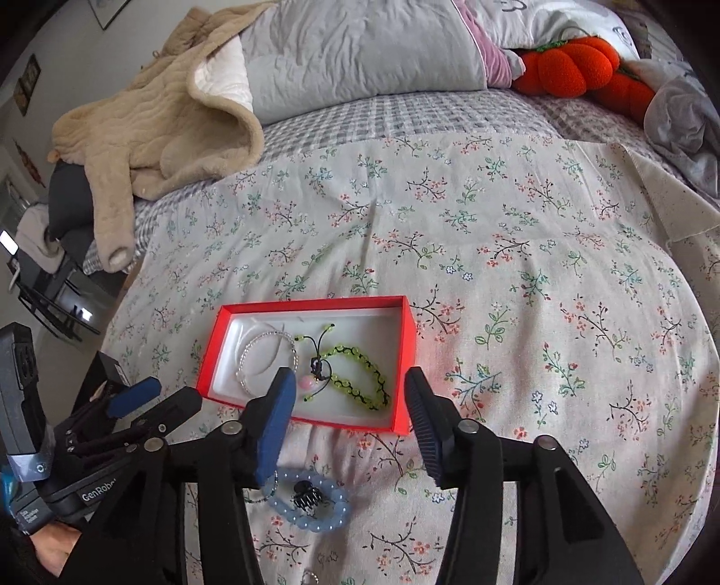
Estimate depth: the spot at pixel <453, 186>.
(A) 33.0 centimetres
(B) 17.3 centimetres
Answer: (A) 33.0 centimetres
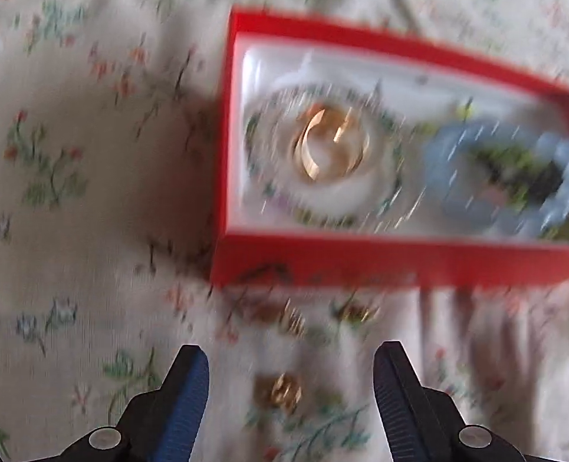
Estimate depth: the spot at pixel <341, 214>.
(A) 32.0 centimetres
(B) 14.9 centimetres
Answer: (B) 14.9 centimetres
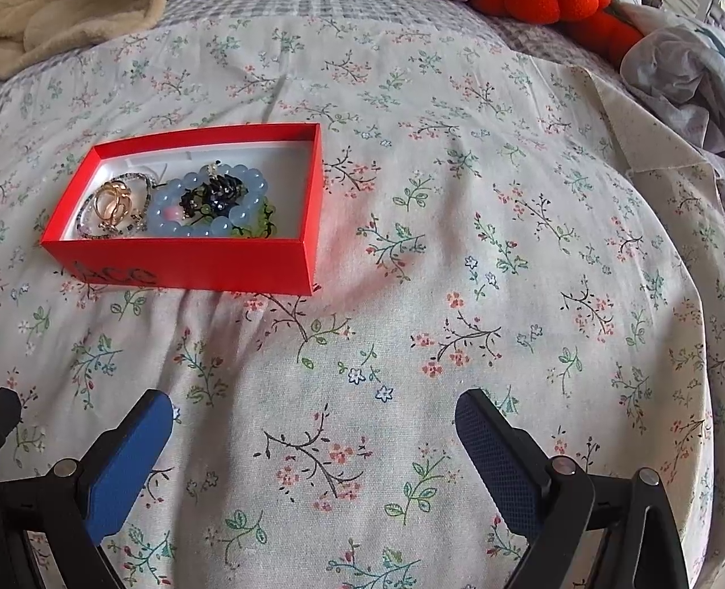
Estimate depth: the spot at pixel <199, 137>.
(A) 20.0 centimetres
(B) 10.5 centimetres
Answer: (A) 20.0 centimetres
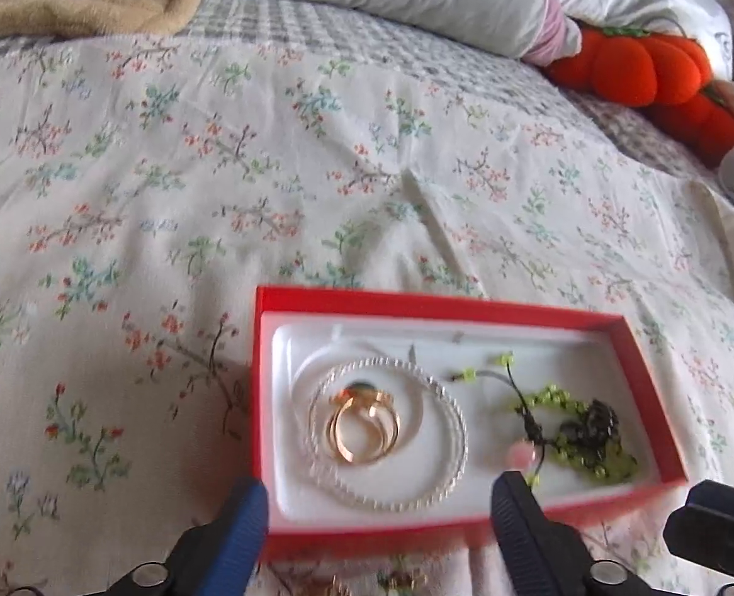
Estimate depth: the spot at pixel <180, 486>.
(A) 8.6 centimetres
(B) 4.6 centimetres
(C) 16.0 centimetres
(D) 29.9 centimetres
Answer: (C) 16.0 centimetres
